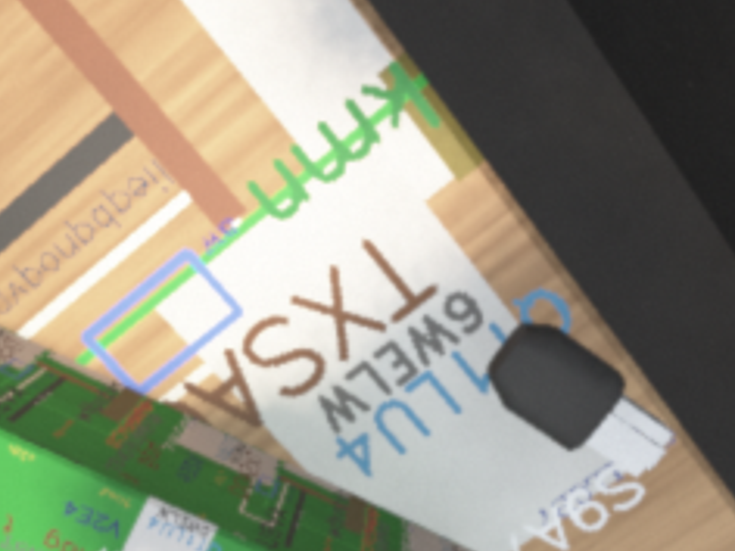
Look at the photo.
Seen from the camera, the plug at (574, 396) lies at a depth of 0.156 m.
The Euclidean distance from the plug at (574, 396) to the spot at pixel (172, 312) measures 0.081 m.
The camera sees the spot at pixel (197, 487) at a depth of 0.152 m.
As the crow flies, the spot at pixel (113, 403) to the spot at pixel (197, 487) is 0.027 m.
